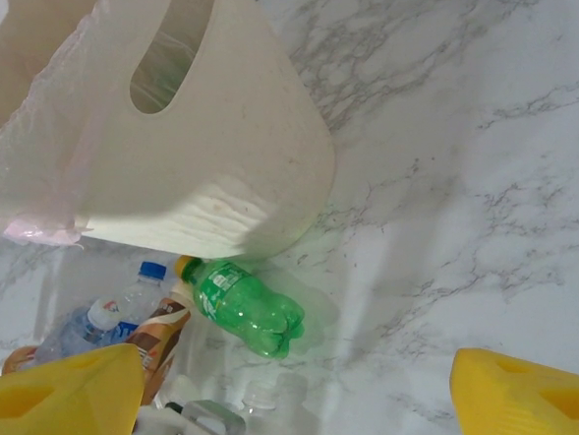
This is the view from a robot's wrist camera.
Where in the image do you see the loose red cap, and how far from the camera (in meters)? I'd need a view that shows the loose red cap, and this one doesn't.
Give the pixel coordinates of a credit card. There isn't a credit card in this view.
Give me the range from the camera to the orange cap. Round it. Roughly 0.43 m.
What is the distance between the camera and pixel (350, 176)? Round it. Estimated at 0.42 m.
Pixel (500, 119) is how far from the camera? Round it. 0.37 m.
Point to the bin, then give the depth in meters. (236, 147), 0.26 m
